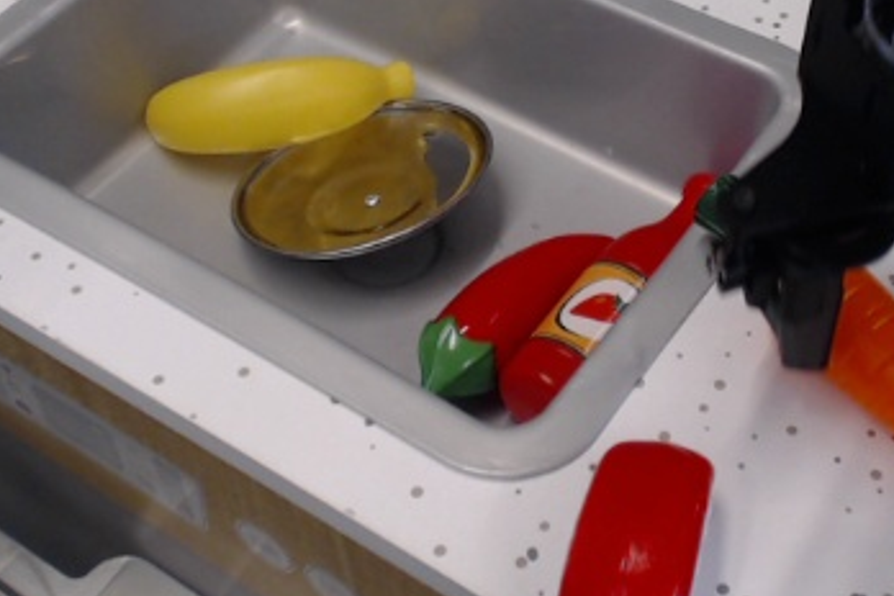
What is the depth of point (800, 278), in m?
0.36
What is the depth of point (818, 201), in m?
0.35
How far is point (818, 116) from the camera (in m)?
0.37
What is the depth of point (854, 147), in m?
0.36
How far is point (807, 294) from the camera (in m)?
0.36
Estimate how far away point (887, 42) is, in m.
0.32
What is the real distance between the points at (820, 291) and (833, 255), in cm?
0.9
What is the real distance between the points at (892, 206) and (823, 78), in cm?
3.5
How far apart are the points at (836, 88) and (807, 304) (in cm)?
5.1
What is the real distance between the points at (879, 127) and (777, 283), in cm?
4.7
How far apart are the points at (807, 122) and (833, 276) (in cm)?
3.7
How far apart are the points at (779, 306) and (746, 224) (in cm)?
3.3
